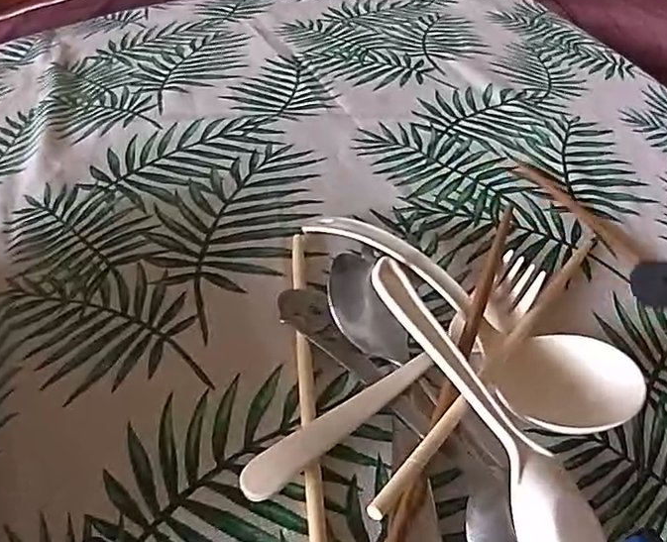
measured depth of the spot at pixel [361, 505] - 19.2 cm
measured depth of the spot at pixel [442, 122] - 37.8 cm
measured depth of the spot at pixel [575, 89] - 43.5 cm
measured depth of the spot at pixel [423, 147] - 35.4 cm
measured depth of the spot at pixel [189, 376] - 23.3 cm
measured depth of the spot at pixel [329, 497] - 19.5 cm
